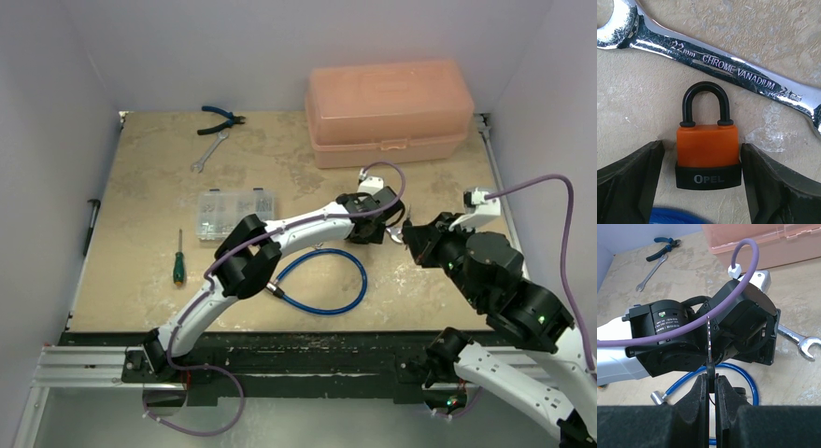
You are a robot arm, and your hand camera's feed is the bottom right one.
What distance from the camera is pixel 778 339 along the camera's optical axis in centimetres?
44.2

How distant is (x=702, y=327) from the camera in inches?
9.49

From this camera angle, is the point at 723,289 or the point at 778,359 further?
the point at 778,359

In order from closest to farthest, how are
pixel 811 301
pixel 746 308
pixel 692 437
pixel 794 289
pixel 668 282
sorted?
pixel 692 437
pixel 746 308
pixel 811 301
pixel 794 289
pixel 668 282

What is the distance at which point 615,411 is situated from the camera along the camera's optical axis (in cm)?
3.4

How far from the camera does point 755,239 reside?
0.436 meters

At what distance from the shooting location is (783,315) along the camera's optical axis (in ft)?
1.513

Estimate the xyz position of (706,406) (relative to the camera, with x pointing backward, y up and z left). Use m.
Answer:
(-0.083, -0.029, 0.001)

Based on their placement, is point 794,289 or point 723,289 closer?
point 723,289

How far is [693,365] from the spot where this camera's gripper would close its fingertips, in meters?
0.098

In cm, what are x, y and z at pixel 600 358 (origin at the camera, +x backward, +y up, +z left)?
(-20.7, -2.3, 10.9)

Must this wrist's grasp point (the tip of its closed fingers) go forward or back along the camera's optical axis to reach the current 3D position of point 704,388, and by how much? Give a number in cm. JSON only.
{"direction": "back", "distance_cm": 4.0}

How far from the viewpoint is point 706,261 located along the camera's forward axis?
2.138ft

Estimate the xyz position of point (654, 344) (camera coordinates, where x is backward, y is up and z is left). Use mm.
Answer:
(-208, -9, 55)

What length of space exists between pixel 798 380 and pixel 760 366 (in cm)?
8.2

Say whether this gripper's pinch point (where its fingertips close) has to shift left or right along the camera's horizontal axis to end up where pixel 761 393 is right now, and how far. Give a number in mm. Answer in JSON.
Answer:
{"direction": "right", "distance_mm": 104}

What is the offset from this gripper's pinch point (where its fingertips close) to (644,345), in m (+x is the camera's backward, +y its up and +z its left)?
(-0.060, 0.018, 0.069)

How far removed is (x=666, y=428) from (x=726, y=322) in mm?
200

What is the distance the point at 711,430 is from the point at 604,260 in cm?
103.3

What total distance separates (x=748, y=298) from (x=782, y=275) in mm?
348

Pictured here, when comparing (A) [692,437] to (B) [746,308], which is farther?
(B) [746,308]

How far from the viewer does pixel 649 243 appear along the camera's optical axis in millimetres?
846

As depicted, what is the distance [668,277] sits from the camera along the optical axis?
0.698 meters

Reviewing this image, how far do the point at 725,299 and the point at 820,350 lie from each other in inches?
11.18

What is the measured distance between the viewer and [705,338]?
240mm

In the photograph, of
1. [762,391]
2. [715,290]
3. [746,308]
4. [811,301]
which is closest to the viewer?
[746,308]

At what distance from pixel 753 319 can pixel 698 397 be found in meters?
0.155
